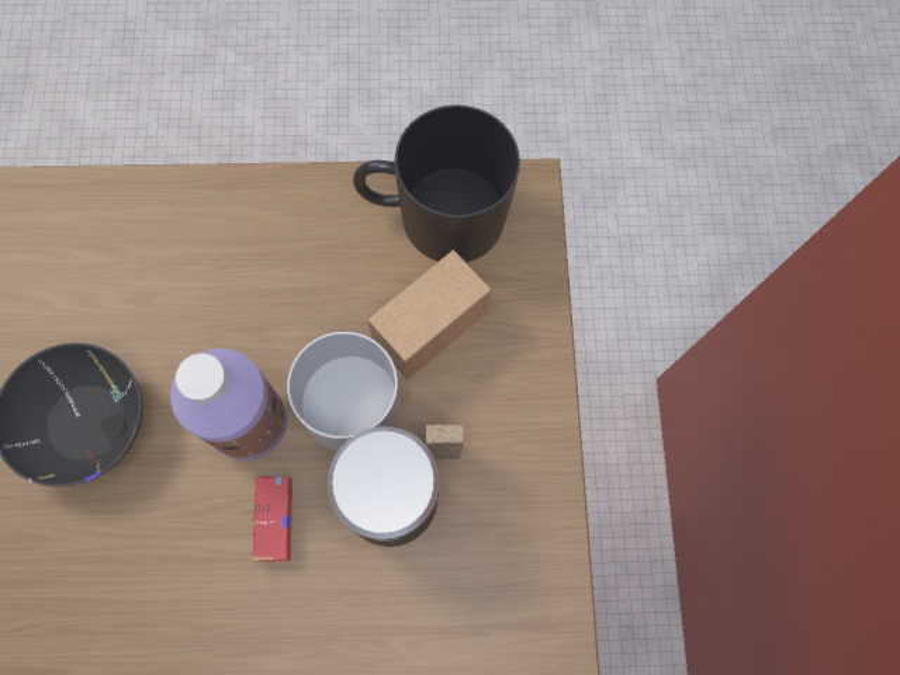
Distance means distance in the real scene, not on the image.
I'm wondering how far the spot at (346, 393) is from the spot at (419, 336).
85 mm
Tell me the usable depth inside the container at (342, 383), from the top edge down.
61 mm
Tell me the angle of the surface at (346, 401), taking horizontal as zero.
0 deg
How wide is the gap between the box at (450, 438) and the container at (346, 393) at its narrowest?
29 mm
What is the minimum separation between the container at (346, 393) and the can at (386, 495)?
6 mm
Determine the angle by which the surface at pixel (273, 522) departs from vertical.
90 deg
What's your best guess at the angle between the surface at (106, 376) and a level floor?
47 deg
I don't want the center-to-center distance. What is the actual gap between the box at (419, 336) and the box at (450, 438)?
54 mm
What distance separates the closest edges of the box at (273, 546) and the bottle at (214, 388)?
17 mm
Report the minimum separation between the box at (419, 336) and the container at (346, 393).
7 mm
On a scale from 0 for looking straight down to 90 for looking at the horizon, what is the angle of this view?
17 deg
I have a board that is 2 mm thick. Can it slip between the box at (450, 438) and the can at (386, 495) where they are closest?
yes
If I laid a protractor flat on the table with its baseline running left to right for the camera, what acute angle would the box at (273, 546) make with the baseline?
88 deg
